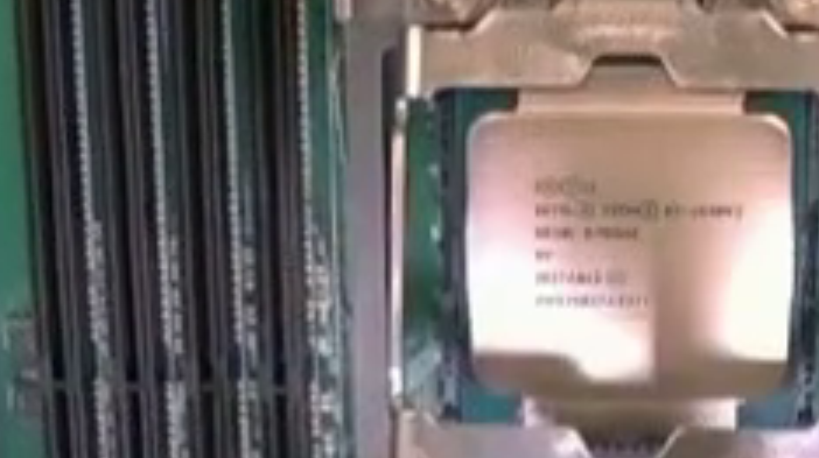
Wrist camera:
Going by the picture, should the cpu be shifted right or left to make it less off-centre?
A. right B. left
B
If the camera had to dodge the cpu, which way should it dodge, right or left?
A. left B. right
A
